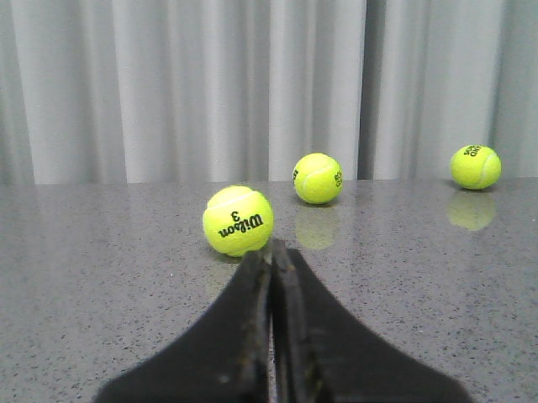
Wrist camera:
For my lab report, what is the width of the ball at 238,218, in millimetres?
65 mm
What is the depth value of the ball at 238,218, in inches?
14.6 in
